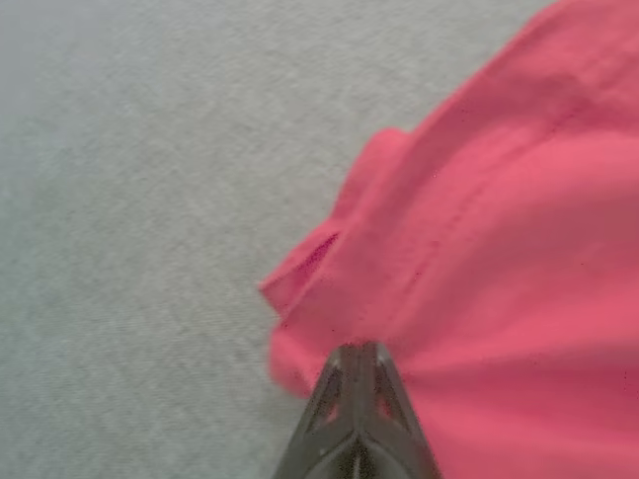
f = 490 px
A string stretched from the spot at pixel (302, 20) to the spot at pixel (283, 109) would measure 60 mm.
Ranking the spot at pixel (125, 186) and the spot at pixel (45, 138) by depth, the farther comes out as the spot at pixel (45, 138).
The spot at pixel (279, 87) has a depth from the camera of 201 mm.
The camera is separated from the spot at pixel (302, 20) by 228 mm.
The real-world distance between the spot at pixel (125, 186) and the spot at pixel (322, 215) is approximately 84 mm.
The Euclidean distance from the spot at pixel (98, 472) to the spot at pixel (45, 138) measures 161 mm.
